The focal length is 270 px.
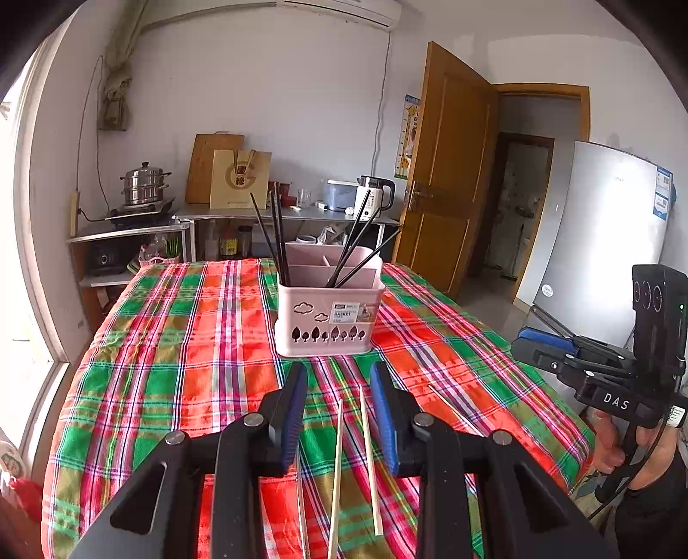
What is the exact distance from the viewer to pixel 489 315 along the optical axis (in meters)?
2.251

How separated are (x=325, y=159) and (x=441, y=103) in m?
0.836

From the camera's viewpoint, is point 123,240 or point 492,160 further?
point 492,160

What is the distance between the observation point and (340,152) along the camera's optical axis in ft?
5.087

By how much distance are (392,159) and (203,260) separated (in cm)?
145.8

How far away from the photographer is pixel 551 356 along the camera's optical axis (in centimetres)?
14.5

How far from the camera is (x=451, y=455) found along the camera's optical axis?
0.198 ft

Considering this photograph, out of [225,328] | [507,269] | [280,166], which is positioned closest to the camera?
[225,328]

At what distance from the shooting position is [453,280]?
1967 millimetres

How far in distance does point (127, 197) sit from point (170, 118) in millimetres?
580

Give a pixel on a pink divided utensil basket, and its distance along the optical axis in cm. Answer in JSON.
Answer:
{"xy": [329, 318], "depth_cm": 36.3}

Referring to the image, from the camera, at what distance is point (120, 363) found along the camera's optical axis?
0.889 feet

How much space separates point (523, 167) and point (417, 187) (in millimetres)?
2542

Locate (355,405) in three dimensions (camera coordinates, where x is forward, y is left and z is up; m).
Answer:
(0.308, -0.018, -0.128)

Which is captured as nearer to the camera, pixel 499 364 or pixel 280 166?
pixel 499 364

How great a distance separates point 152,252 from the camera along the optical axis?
3.428 feet

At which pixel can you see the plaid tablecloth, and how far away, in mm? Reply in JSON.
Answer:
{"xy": [172, 365], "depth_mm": 301}

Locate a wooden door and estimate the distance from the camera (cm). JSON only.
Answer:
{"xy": [447, 172], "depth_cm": 142.7}

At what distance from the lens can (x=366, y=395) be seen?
0.327 meters

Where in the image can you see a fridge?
(602, 241)

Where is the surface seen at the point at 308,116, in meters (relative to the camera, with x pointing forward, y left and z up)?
(1.366, 0.207, 1.163)
